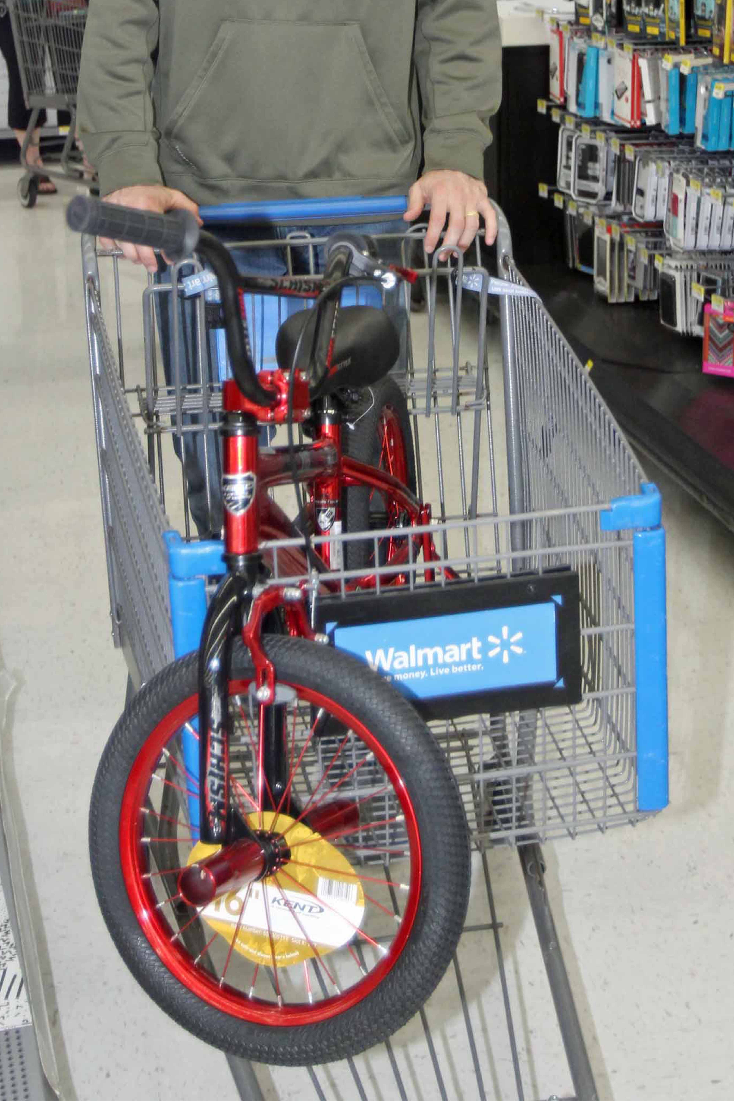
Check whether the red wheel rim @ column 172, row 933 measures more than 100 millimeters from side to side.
yes
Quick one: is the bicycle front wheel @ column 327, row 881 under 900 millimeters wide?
yes
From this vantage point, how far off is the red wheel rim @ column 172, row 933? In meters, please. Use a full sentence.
From the lens, the red wheel rim @ column 172, row 933 is about 1.873 meters away.
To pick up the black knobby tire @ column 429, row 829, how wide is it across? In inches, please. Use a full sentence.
The breadth of the black knobby tire @ column 429, row 829 is about 15.1 inches.
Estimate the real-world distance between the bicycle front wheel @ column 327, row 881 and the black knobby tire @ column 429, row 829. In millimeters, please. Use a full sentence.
A string stretched from the bicycle front wheel @ column 327, row 881 to the black knobby tire @ column 429, row 829 would measure 158 millimeters.
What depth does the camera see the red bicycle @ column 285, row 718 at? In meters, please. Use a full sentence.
Seen from the camera, the red bicycle @ column 285, row 718 lies at a depth of 1.848 meters.
